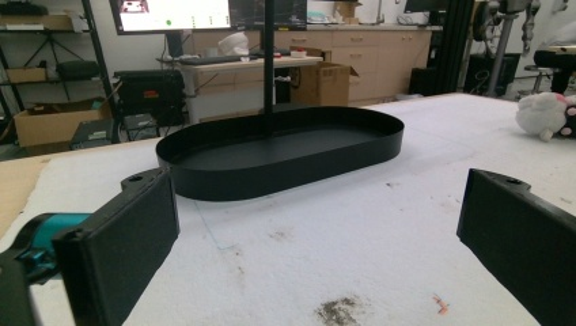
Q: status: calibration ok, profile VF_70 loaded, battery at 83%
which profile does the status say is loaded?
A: the loaded profile is VF_70.
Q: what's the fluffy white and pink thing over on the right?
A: a plush toy
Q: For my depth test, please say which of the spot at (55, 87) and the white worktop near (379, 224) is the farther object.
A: The spot at (55, 87)
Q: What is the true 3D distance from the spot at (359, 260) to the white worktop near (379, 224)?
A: Approx. 0.05 meters
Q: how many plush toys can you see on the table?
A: just one
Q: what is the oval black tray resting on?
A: it's on the white table.
